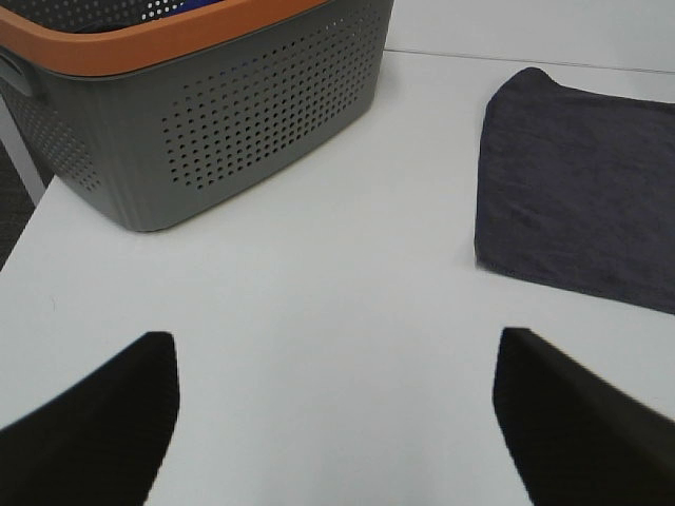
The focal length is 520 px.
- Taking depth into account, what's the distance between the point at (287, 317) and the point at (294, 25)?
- 9.2 inches.
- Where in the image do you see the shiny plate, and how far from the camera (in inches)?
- I can't spot any shiny plate.
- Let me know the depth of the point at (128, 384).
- 3.7 inches.
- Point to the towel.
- (585, 201)
